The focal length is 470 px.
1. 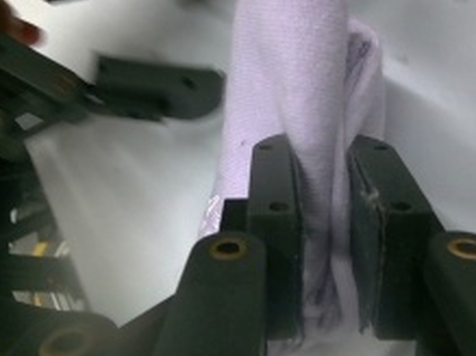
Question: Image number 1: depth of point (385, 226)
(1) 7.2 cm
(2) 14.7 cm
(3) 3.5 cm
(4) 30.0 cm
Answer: 1

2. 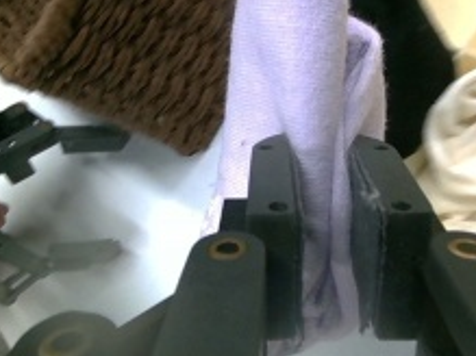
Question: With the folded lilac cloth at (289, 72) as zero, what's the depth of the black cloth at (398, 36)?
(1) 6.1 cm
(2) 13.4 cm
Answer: 1

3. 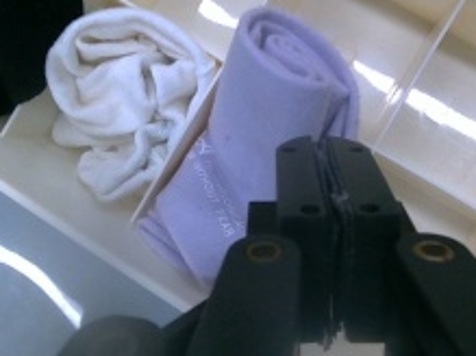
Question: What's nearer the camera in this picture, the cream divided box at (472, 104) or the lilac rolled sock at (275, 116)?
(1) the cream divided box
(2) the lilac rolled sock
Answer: 2

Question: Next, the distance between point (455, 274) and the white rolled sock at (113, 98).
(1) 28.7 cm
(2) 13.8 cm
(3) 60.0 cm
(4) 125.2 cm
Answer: 2

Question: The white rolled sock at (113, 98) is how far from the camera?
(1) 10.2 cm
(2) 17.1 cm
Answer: 2

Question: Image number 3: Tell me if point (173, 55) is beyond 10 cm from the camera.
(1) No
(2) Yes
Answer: 2

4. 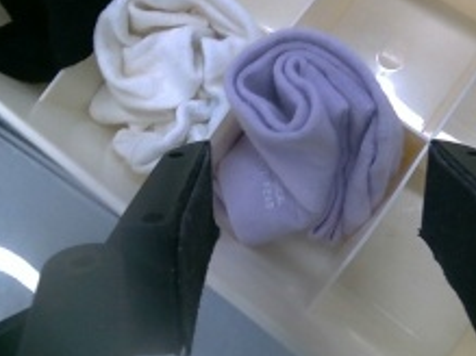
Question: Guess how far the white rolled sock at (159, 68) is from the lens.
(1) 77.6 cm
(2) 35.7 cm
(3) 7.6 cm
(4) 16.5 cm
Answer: 4

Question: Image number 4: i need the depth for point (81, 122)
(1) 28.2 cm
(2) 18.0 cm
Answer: 2

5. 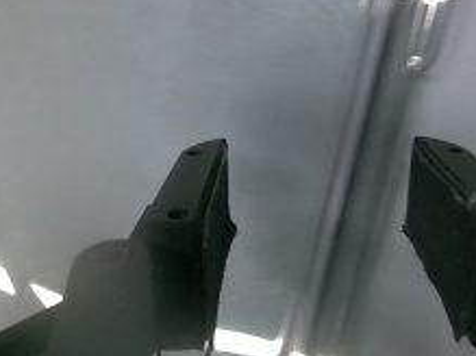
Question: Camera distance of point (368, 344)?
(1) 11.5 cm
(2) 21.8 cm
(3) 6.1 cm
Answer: 1

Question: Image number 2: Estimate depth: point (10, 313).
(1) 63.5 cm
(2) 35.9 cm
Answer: 2

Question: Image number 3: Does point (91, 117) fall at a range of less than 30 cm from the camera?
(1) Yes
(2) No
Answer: 1

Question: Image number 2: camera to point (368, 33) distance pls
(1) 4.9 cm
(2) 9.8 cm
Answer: 2

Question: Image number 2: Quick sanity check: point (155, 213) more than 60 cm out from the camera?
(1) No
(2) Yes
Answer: 1

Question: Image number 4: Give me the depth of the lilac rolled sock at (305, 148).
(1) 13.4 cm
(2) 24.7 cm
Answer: 1

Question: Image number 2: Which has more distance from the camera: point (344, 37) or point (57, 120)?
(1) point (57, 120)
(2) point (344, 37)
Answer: 1

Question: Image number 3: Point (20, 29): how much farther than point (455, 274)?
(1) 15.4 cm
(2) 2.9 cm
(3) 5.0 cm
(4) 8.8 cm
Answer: 4

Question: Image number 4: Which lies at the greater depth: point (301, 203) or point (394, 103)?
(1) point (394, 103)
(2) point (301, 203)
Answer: 1

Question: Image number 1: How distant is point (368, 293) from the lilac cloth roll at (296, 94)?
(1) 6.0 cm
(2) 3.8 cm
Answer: 2

